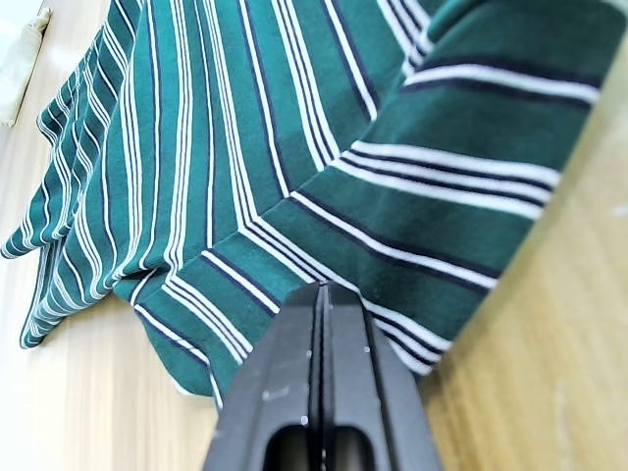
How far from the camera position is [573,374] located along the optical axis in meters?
0.07

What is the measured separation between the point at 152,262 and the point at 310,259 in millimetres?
95

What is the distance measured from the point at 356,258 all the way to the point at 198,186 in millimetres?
93

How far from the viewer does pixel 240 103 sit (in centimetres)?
12.8

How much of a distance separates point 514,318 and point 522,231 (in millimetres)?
24

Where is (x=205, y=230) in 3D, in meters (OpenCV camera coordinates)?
(-0.051, -0.012, 0.134)

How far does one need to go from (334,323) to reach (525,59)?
8.0 cm

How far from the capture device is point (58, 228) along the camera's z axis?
24.8 cm

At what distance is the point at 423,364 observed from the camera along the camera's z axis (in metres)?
0.08

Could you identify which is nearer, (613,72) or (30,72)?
(613,72)

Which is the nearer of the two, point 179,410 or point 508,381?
point 508,381

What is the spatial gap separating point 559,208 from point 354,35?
81mm

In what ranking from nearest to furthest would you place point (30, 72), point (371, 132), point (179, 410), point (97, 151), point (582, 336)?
1. point (582, 336)
2. point (371, 132)
3. point (179, 410)
4. point (97, 151)
5. point (30, 72)

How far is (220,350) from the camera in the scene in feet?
0.37

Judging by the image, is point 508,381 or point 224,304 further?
point 224,304

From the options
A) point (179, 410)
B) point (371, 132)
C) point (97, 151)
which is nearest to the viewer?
point (371, 132)

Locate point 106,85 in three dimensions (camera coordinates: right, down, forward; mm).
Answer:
(-173, -140, 241)

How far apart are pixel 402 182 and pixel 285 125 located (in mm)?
55

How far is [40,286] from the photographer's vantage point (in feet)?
0.84

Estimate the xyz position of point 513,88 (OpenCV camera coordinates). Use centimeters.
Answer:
(5.0, -4.3, 7.7)

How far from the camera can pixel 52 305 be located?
0.707ft

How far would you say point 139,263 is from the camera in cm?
16.1

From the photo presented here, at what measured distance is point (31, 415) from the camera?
0.750 ft
